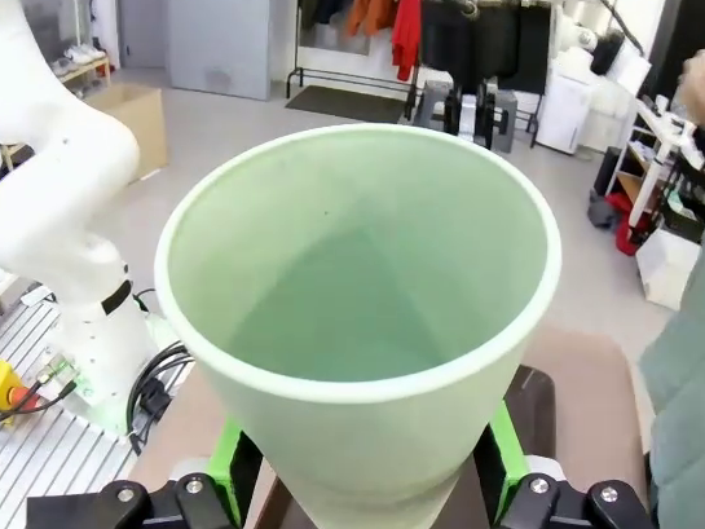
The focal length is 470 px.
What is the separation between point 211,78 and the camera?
367.0cm

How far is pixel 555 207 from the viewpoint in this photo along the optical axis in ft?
8.931

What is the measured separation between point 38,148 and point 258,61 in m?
3.364

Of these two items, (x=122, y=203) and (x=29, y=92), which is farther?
(x=122, y=203)

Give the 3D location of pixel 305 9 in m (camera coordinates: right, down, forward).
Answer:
(-0.377, -2.032, 3.360)

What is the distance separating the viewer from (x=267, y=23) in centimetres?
323.8

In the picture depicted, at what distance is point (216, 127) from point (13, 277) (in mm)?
2668

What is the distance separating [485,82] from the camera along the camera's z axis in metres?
0.254

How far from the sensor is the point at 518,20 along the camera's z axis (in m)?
0.238

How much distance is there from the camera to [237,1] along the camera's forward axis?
316.6 cm

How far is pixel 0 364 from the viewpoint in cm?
58.6

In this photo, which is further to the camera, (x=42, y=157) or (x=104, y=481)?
(x=104, y=481)

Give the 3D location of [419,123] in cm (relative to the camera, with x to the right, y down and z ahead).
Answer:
(47.0, -99.7, 319.4)

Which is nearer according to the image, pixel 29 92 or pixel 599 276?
pixel 29 92

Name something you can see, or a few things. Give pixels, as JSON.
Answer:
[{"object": "upright pale green cup", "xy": [356, 309]}]

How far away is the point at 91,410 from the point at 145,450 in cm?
24.1

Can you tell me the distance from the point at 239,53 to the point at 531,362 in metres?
3.587

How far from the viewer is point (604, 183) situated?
9.026 ft
